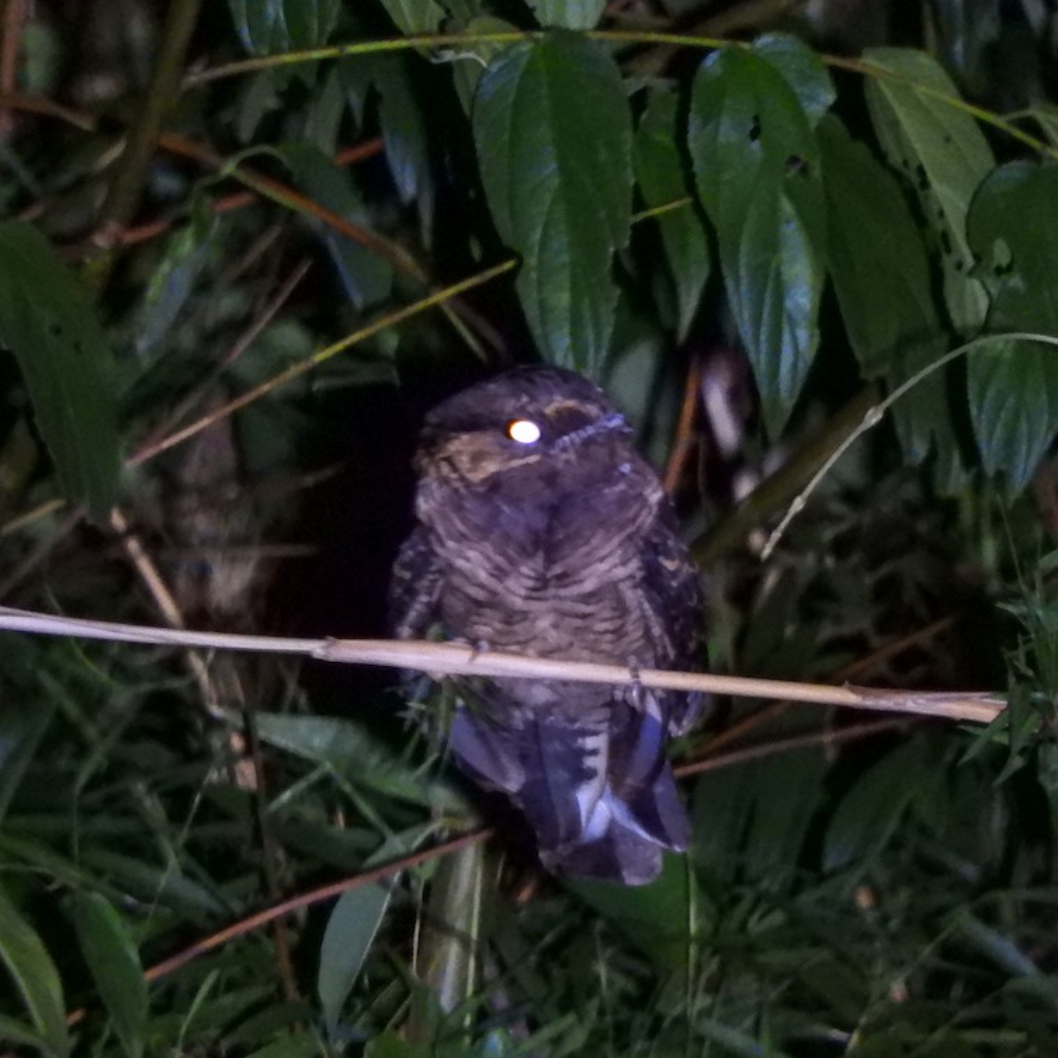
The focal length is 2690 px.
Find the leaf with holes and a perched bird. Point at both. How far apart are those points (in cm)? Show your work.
Leaf with holes: pixel (559, 186), depth: about 90.2 cm
Perched bird: pixel (558, 590), depth: about 122.5 cm
Offset in the image plane: about 13.4 cm
Depth offset = 122.5 - 90.2 = 32.3 cm
Total distance = sqrt(offset in the image plane^2 + depth offset^2) = sqrt(13.4^2 + 32.3^2) = 35.0 cm
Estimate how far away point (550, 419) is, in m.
1.135
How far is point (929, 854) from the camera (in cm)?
135.8
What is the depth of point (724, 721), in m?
1.353
